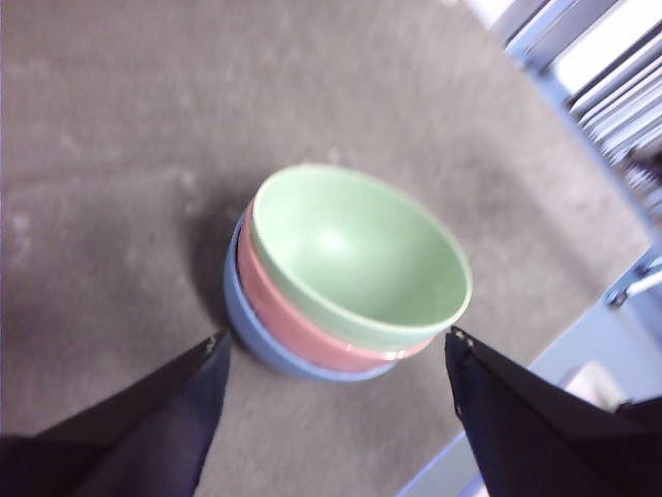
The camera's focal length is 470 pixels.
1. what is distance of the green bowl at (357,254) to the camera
Around 38.5 cm
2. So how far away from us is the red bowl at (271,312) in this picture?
Around 26.6 cm
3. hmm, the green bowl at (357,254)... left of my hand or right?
Right
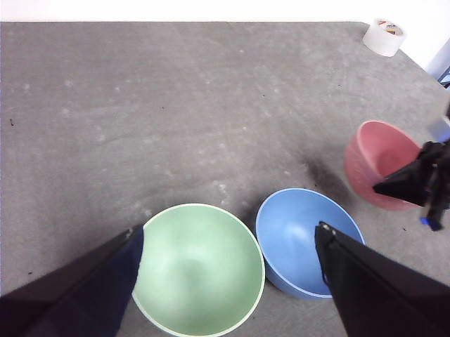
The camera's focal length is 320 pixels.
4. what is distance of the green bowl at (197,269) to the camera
Around 41.9 cm
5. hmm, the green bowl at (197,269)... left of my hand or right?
Left
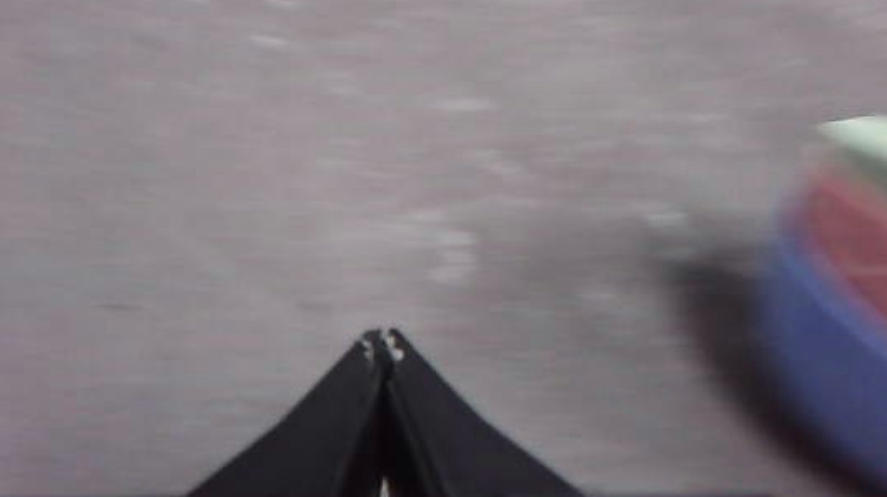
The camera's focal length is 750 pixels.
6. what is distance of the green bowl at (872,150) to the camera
Around 27.6 cm
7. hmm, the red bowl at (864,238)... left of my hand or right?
Right
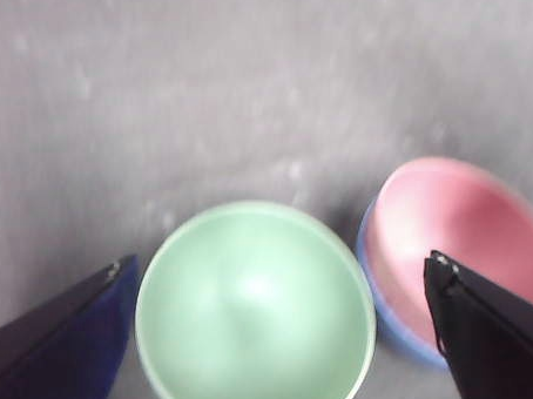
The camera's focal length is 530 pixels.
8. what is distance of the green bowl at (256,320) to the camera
Around 40.6 cm
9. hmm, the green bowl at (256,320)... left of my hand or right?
Left
